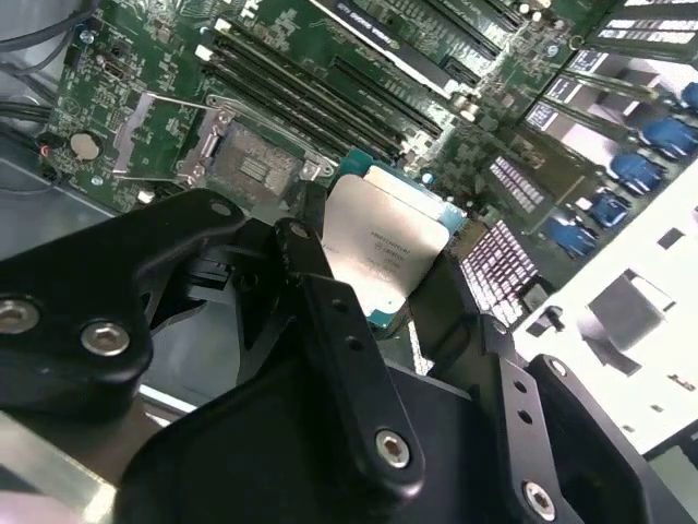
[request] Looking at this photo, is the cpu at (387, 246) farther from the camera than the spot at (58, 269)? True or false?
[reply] True
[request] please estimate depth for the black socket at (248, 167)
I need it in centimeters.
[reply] 32.5
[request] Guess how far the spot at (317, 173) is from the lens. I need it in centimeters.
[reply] 32.7
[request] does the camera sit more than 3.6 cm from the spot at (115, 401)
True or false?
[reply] True
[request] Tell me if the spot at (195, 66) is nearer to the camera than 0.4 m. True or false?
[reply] True
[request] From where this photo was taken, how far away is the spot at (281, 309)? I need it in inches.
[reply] 3.7
